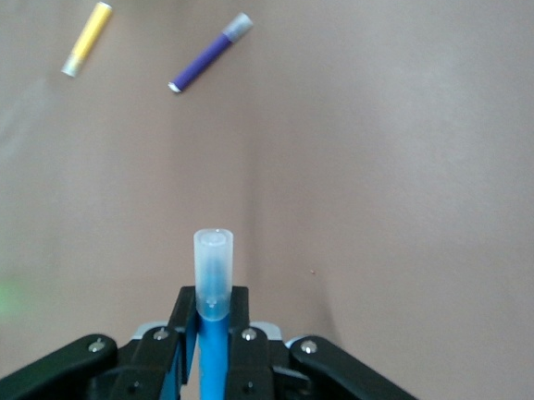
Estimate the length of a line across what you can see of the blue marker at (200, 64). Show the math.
True span: about 13.3 cm
Edges: (173, 91), (248, 17)
Apparent span = sqrt((248 - 173)^2 + (91 - 17)^2) = 105 px
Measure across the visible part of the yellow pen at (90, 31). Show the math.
True span: about 13.3 cm
Edges: (66, 74), (106, 4)
Apparent span = sqrt((106 - 66)^2 + (74 - 4)^2) = 81 px
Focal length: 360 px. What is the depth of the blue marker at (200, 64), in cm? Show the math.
Depth = focal length * true span / apparent span = 360 * 13.3 / 105 = 45.6 cm
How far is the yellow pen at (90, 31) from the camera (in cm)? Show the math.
Depth = focal length * true span / apparent span = 360 * 13.3 / 81 = 59.1 cm
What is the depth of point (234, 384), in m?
0.088
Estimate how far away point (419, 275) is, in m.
0.300
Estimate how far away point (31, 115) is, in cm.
60.9
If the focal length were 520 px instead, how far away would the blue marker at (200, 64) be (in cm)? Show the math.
Depth = focal length * true span / apparent span = 520 * 13.3 / 105 = 65.9 cm
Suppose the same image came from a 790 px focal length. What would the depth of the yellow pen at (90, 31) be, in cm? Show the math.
Depth = focal length * true span / apparent span = 790 * 13.3 / 81 = 129.7 cm
